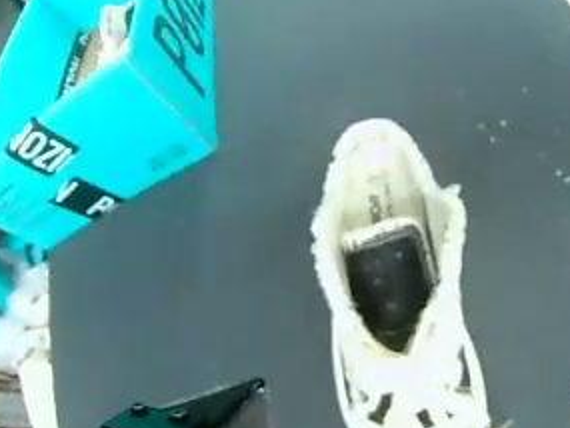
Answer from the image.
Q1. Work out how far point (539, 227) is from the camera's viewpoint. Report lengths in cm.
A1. About 28.0 cm.

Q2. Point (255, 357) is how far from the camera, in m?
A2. About 0.335 m.

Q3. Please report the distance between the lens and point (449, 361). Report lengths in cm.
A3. About 21.0 cm.

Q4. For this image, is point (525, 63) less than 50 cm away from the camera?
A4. Yep.

